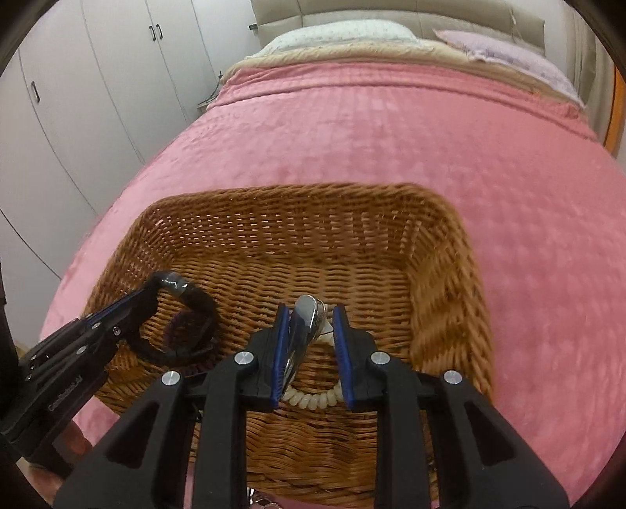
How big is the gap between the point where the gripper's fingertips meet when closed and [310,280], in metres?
0.060

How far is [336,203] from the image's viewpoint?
0.571ft

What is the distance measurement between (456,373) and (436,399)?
0.44 inches

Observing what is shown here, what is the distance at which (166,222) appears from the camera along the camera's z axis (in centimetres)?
21.6

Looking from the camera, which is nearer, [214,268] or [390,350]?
[390,350]

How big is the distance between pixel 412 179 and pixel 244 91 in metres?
0.758

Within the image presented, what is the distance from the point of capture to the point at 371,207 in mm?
170

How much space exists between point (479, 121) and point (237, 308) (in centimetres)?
55.1

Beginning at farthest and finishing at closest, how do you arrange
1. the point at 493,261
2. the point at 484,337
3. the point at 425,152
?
the point at 425,152 → the point at 493,261 → the point at 484,337

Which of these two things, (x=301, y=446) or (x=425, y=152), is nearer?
(x=301, y=446)

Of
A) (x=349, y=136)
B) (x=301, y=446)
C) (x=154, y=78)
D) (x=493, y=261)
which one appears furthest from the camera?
(x=154, y=78)

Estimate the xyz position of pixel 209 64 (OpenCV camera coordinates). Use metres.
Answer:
(-0.782, -1.453, 1.293)

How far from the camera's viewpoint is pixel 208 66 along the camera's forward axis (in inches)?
50.75

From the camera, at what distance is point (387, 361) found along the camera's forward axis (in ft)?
0.248

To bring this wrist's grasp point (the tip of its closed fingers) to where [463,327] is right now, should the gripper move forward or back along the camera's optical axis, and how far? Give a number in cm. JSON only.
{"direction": "back", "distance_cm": 2.8}

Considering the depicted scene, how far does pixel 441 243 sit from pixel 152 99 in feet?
5.132

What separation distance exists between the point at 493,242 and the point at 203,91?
6.267 ft

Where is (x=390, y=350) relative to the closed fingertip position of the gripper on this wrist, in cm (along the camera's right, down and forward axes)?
(5.1, 2.7, 1.6)

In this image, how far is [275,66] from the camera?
0.716 metres

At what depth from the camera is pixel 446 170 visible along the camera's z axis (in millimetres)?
263

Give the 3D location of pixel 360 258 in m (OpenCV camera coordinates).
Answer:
(0.039, 0.003, 0.190)

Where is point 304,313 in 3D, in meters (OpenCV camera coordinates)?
(-0.004, 0.030, 0.120)

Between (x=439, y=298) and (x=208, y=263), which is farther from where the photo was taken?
(x=208, y=263)

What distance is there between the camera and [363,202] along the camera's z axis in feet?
0.555

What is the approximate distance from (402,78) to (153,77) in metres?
1.346

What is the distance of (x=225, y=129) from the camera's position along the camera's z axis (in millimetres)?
491

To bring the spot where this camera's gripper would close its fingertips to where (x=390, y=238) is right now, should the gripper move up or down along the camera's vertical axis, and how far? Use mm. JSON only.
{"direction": "up", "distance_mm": 49}
